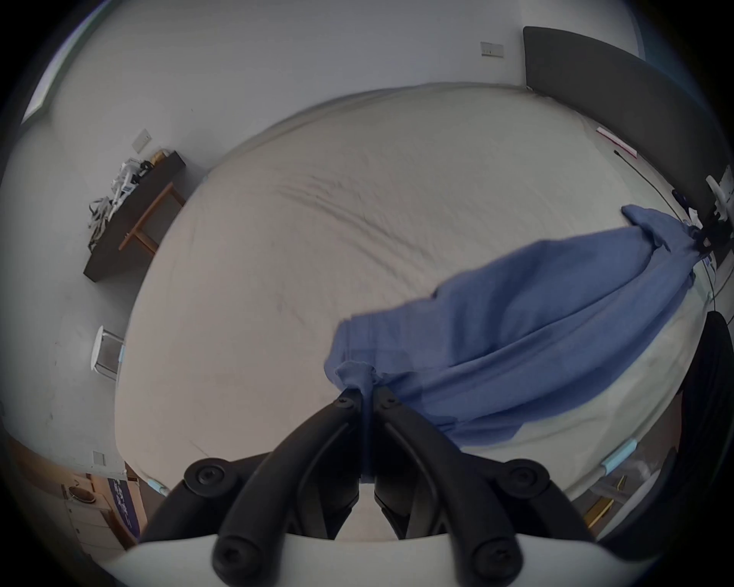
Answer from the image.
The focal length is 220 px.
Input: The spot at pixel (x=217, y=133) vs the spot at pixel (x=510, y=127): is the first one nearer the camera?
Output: no
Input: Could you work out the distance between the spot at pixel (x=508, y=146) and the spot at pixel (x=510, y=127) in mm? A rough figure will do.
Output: roughly 158 millimeters
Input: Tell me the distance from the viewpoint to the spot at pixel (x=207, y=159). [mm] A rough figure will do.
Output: roughly 931 millimeters
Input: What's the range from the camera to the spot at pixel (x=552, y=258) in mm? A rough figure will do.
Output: roughly 174 millimeters
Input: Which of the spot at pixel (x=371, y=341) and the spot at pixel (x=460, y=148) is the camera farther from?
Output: the spot at pixel (x=460, y=148)
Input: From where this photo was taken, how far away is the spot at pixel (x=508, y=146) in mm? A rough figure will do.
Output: roughly 321 millimeters
